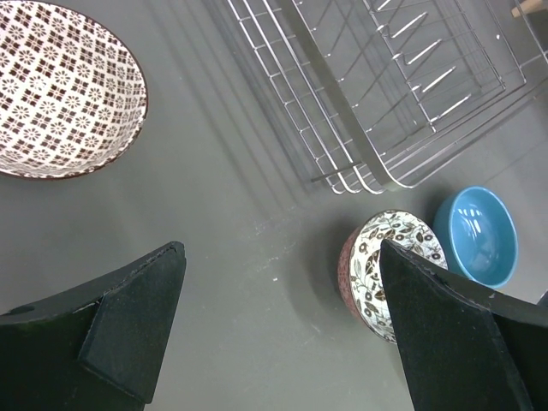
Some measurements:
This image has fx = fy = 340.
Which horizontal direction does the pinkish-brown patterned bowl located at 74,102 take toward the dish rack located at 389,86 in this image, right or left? Right.
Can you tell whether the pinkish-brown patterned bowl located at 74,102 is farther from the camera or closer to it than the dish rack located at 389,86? Closer.
